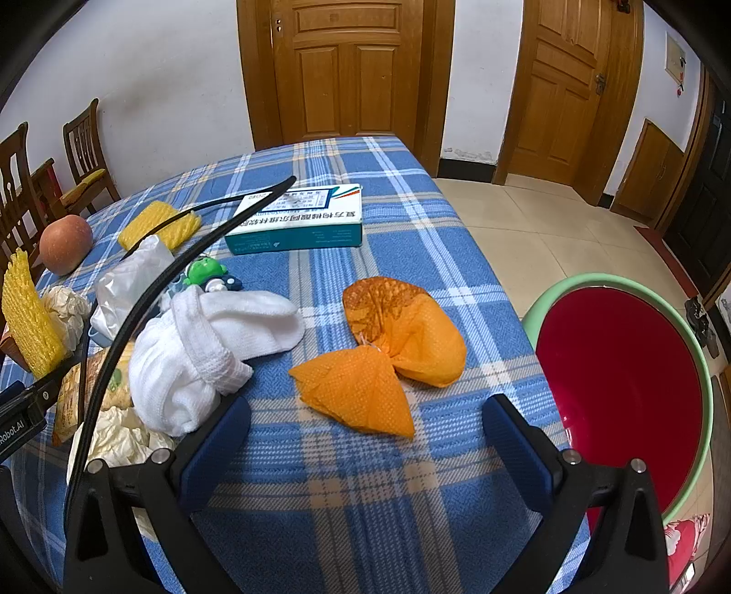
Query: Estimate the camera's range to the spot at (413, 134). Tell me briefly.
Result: Depth: 135.9 cm.
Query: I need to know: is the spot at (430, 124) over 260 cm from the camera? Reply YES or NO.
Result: NO
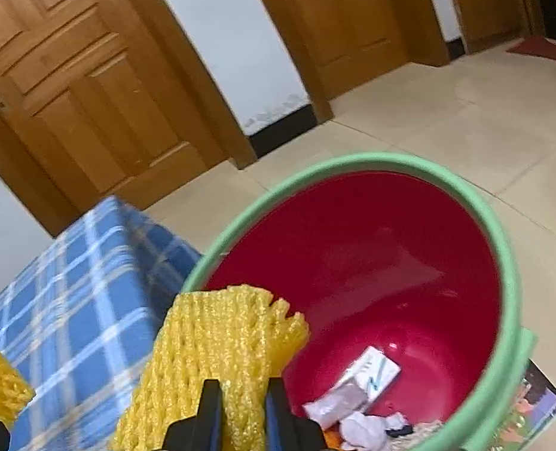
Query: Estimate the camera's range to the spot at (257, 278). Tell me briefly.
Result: Depth: 32.5 cm.
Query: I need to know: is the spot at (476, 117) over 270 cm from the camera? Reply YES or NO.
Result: NO
